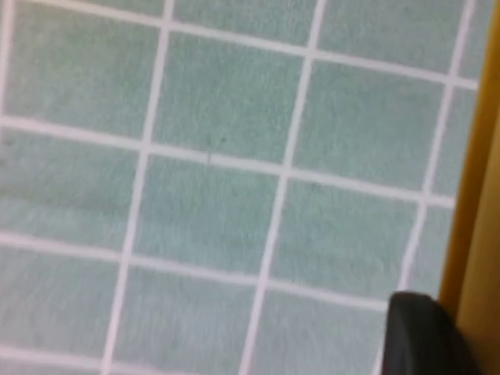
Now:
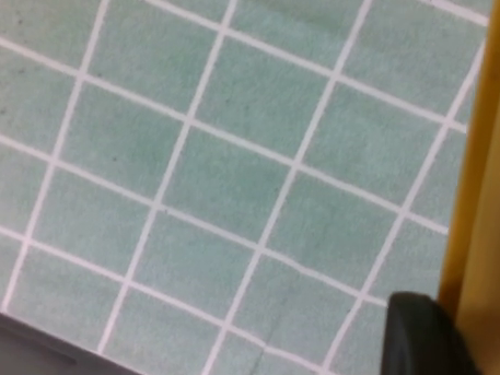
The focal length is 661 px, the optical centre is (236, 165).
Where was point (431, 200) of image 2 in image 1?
[266, 371]
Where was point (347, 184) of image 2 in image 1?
[170, 374]
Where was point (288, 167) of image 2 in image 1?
[98, 372]
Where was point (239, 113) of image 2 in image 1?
[23, 325]
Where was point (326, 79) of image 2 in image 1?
[116, 264]
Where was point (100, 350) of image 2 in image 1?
out of view
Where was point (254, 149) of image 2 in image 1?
[52, 361]
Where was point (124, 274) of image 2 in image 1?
out of view
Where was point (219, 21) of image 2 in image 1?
out of view
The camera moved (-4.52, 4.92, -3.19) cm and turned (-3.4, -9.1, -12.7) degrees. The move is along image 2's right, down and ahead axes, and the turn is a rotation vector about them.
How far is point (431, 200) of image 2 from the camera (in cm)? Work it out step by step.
Match in image 1: (266, 371)
Lens distortion: small
Without the rotation = (266, 371) rotated by (3.4, 9.1, 12.7) degrees = (328, 345)
Disparity in y = 345 - 200 = 145 px
Pixels from centre = 345 - 165 = 180 px
Depth = (focal length * move down - pixels from centre * move ahead) / disparity = (661 * 4.92 - 180 * (-3.19)) / 145 = (3252.12 - (-574.2)) / 145 = 3826.32 / 145 = 26.4 cm
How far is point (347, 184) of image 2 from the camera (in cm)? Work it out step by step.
Match in image 1: (170, 374)
Lens distortion: small
Without the rotation = (170, 374) rotated by (3.4, 9.1, 12.7) degrees = (236, 323)
Disparity in y = 323 - 184 = 139 px
Pixels from centre = 323 - 165 = 158 px
Depth = (focal length * move down - pixels from centre * move ahead) / disparity = (661 * 4.92 - 158 * (-3.19)) / 139 = (3252.12 - (-504.02)) / 139 = 3756.14 / 139 = 27.0 cm
